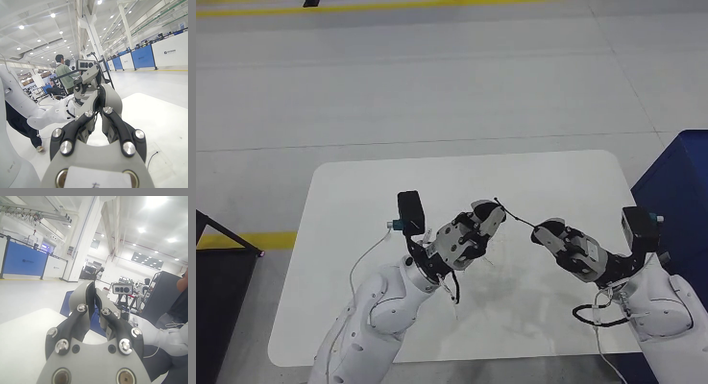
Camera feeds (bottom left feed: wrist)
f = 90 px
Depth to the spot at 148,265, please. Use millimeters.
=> 6726 mm
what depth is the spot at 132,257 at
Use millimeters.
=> 7049 mm
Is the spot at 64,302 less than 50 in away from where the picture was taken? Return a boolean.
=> True
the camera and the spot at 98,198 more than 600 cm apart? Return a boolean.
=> False
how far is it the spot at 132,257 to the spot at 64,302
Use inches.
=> 304.9 in
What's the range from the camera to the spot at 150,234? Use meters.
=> 5.006 m
